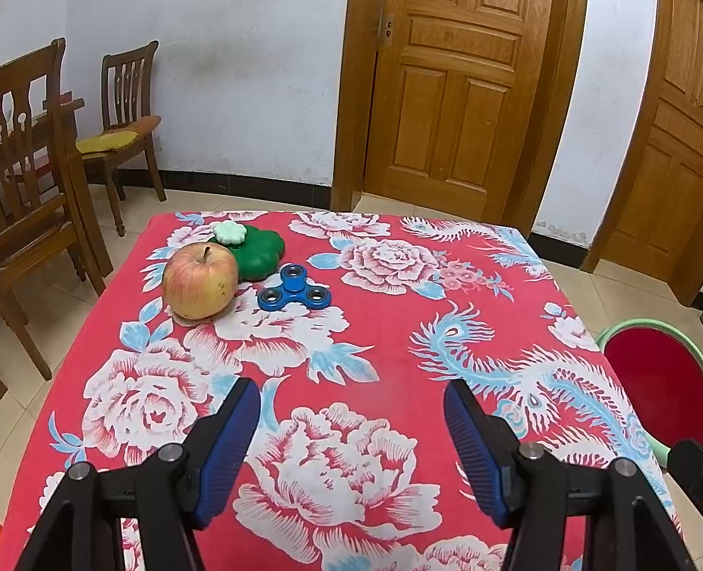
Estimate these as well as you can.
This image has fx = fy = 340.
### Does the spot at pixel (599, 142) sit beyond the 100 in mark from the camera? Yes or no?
No.

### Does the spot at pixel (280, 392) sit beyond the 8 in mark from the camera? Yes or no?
Yes.

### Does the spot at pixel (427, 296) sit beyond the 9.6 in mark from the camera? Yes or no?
Yes.

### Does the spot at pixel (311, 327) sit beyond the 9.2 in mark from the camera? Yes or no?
Yes.

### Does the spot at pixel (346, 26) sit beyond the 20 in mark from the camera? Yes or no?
Yes.

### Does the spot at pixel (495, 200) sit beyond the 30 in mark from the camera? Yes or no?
Yes.

